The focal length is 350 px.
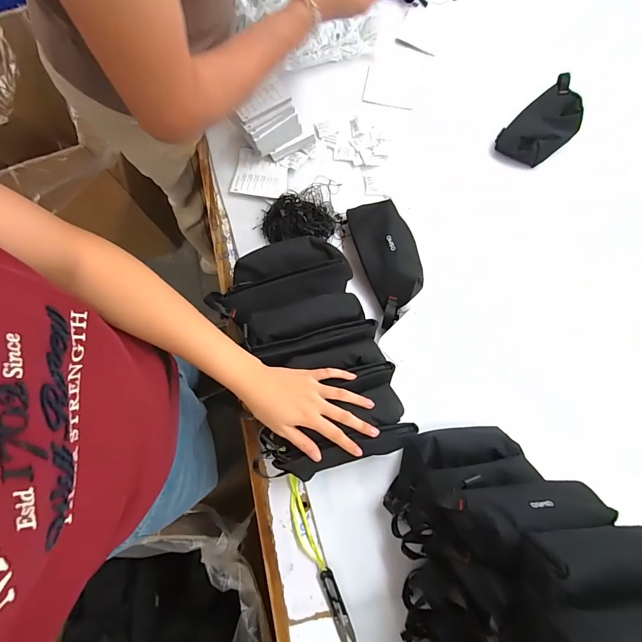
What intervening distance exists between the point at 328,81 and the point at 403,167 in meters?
0.244

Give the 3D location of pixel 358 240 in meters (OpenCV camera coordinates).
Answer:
(0.064, -0.135, 0.581)

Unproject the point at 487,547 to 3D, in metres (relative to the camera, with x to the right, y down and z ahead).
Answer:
(0.181, 0.245, 0.376)

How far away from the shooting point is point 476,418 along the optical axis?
0.573 m

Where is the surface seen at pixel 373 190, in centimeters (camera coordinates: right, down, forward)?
(9.6, -23.8, 63.5)

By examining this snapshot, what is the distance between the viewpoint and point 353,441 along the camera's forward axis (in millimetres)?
451

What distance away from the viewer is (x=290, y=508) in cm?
50.7

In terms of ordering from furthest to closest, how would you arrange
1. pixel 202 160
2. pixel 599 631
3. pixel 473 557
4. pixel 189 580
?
pixel 189 580 > pixel 202 160 > pixel 473 557 > pixel 599 631

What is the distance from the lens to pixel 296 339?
0.483 m

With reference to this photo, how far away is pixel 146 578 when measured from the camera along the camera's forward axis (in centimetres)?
90.5

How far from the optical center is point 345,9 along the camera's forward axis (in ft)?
1.666

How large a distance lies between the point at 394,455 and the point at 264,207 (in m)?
0.464

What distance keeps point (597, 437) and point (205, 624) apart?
976 mm

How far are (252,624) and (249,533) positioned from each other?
138mm

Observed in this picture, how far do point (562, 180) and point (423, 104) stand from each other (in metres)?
0.306

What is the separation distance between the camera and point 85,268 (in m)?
0.309

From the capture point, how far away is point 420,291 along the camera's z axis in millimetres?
586

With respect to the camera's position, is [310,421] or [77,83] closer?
[310,421]

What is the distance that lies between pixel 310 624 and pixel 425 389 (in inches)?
14.51

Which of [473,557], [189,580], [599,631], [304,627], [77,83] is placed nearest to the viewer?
[599,631]

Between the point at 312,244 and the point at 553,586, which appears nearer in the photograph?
the point at 553,586

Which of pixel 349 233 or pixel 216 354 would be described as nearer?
pixel 216 354

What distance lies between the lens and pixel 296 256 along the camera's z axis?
0.546 meters
